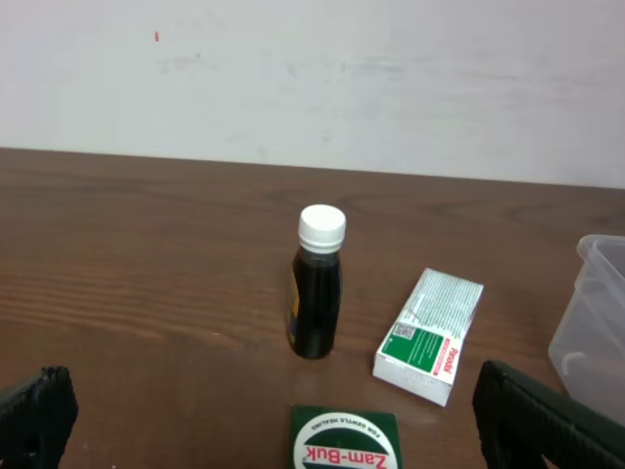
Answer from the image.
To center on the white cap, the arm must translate right.
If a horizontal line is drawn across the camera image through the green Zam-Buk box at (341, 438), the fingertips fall above it.
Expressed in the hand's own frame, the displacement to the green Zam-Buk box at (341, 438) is 4.4 cm to the right, 13.4 cm down and 9.1 cm forward.
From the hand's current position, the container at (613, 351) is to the right.
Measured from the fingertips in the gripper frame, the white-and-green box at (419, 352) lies 10.6 cm to the right, 12.5 cm down and 15.2 cm forward.
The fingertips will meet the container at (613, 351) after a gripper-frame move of 21.0 cm to the right, 10.1 cm down and 12.5 cm forward.
